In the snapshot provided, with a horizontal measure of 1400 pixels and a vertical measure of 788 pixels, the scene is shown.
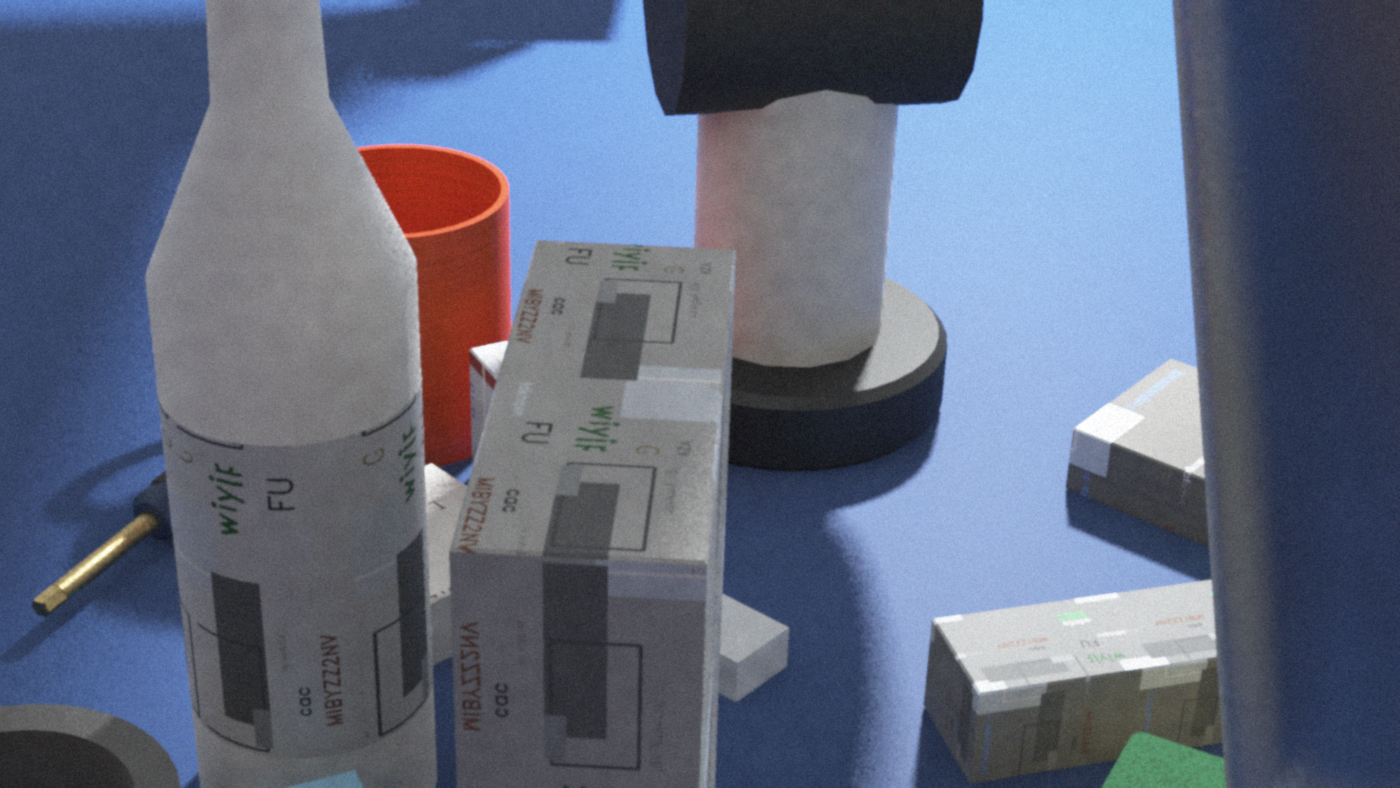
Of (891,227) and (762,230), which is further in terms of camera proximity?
(891,227)

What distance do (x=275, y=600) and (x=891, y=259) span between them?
50.1 cm

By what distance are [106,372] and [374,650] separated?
0.35 metres

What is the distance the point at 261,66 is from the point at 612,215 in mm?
530

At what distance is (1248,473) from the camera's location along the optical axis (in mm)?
431

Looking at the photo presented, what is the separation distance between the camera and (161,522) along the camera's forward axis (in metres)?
0.82

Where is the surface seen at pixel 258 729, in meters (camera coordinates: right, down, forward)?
(-0.133, 0.101, 0.655)

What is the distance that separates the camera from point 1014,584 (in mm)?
822

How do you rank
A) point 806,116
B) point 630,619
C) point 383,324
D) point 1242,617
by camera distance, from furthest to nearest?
1. point 806,116
2. point 383,324
3. point 630,619
4. point 1242,617

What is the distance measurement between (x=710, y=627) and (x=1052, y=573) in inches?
12.62

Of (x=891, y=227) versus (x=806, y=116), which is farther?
(x=891, y=227)

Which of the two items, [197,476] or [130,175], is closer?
[197,476]

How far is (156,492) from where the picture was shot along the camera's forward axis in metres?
0.82

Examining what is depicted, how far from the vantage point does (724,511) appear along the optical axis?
640 millimetres

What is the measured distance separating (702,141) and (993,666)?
0.27 meters

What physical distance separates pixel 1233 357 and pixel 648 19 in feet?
1.63

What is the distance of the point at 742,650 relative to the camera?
2.469ft

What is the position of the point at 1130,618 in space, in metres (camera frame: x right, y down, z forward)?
(0.146, 0.076, 0.739)

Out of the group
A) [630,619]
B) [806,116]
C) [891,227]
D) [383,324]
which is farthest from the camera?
[891,227]

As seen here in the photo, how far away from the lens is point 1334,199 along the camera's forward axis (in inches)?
15.46

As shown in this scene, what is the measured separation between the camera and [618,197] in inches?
44.06

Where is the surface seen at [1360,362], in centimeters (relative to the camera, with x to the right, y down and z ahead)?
(12.3, -0.6, 40.4)

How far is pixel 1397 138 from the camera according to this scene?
38.6 cm
